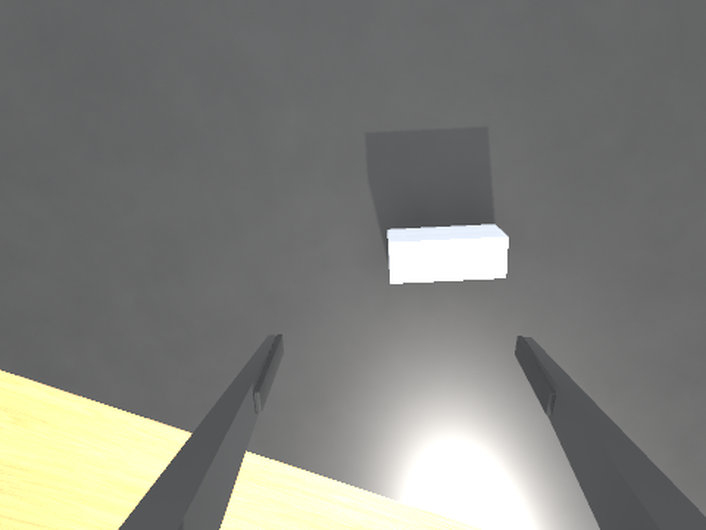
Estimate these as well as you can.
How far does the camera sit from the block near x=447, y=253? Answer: ~28.7cm
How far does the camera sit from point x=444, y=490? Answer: ~40.6cm
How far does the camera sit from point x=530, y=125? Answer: ~28.8cm
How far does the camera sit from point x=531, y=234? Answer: ~31.4cm
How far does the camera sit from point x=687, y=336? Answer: ~33.7cm
